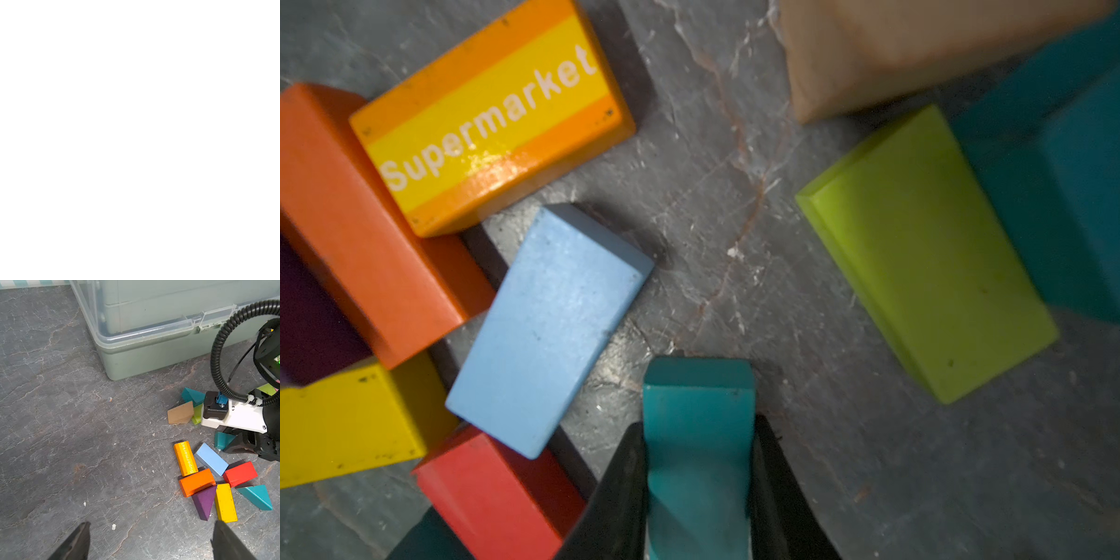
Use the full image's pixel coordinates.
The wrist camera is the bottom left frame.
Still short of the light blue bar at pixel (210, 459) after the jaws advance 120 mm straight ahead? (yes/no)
Yes
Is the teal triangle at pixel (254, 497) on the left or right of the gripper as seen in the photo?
Right
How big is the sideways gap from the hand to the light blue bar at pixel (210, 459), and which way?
Right: 4.4 in
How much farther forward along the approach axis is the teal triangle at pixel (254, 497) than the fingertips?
~6.7 in
